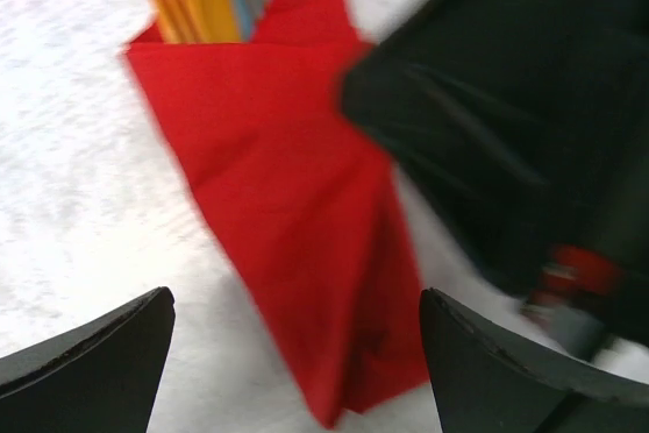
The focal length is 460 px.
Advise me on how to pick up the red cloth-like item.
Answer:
Pinch a folded edge gently
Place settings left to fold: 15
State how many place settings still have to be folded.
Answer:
15 place settings
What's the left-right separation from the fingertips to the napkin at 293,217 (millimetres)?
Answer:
3 left
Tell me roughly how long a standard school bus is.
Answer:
A full-size school bus is roughly 11 to 12 metres long.
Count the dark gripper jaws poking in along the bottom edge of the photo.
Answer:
Two jaws
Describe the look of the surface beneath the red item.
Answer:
It is pale with a mottled, speckled grey pattern.
